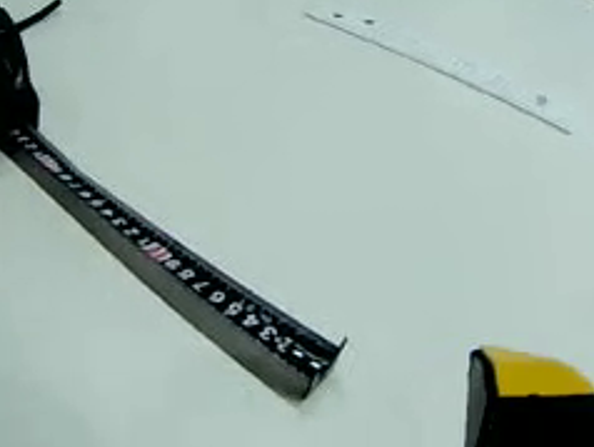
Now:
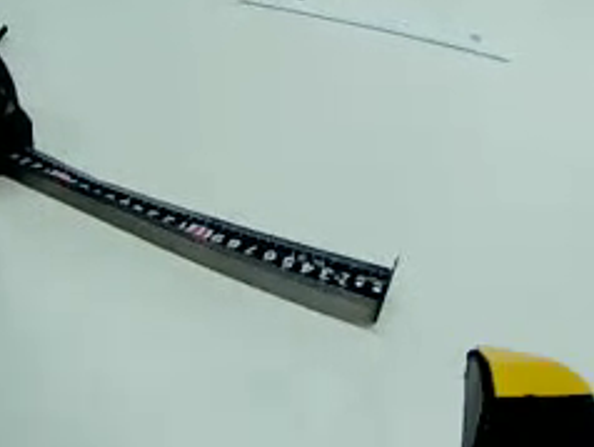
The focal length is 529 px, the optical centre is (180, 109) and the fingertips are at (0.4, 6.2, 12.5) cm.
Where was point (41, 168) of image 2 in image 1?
[34, 150]
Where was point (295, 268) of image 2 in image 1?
[238, 318]
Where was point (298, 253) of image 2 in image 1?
[247, 302]
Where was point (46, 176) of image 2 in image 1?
[35, 158]
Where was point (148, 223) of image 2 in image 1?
[113, 231]
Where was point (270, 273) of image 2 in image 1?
[214, 317]
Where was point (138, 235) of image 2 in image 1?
[101, 242]
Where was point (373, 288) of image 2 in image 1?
[311, 363]
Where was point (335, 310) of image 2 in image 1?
[266, 375]
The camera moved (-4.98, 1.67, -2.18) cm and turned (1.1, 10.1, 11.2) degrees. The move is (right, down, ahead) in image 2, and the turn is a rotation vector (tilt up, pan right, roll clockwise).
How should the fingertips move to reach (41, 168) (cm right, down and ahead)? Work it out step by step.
Same point in image 1: (34, 150)
Lens distortion: small
Corrected for the turn = (34, 150) rotated by (-1.1, -10.1, -11.2) degrees = (-60, 202)
Parallax in x = -60 − 41 = -101 px
Pixels from centre = -60 − 180 = -240 px
Depth = (focal length × move right − pixels from centre × move ahead) / parallax = (529 × (-4.98) − (-240) × (-2.18)) / (-101) = (-2634.42 − 523.2) / (-101) = -3157.62 / (-101) = 31.3 cm
Right of the camera ≈ -8.5 cm
Down from the camera ≈ 3.6 cm
From the fingertips = (right, down, depth) − fingertips = (-8.5, 3.6, 31.3) − (0.4, 6.2, 12.5) = (-8.9, -2.6, 18.8) cm
Between the fingers? no
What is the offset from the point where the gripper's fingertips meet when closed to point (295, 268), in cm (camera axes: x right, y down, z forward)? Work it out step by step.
Same point in image 1: (238, 318)
Lens distortion: noticeable, but triangulation still works here
Corrected for the turn = (238, 318) rotated by (-1.1, -10.1, -11.2) degrees = (186, 321)
Parallax in x = 186 − 295 = -109 px
Pixels from centre = 186 − 180 = 6 px
Depth = (focal length × move right − pixels from centre × move ahead) / parallax = (529 × (-4.98) − 6 × (-2.18)) / (-109) = (-2634.42 − (-13.08)) / (-109) = -2621.34 / (-109) = 24.0 cm
Right of the camera ≈ 5.5 cm
Down from the camera ≈ 7.6 cm
From the fingertips = (right, down, depth) − fingertips = (5.5, 7.6, 24.0) − (0.4, 6.2, 12.5) = (5.1, 1.4, 11.5) cm
Between the fingers? no
